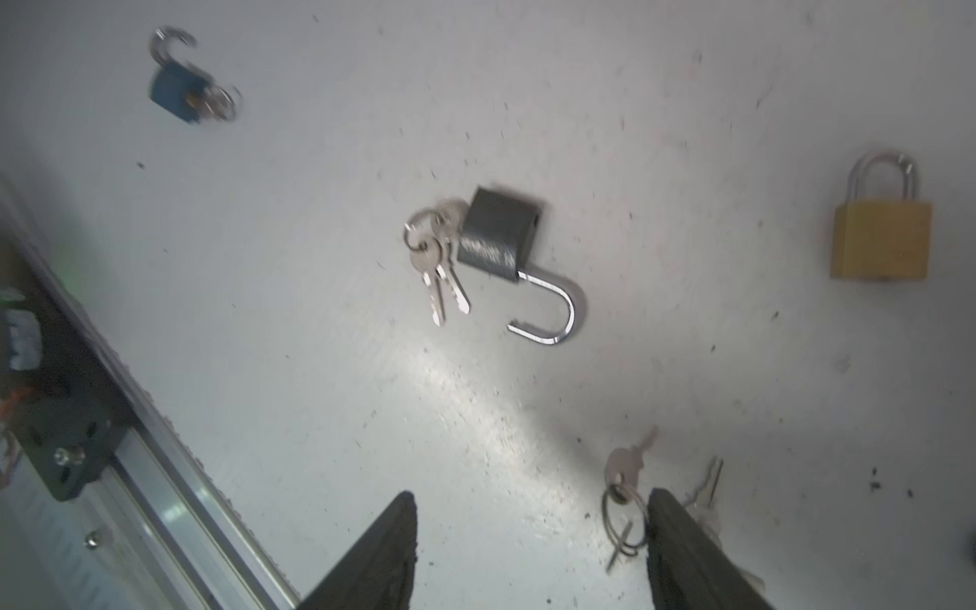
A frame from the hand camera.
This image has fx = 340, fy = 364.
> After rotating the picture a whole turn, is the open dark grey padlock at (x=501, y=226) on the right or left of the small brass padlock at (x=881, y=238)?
Left
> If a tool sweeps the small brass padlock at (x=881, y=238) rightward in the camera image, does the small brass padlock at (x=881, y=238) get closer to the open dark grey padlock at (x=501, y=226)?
No
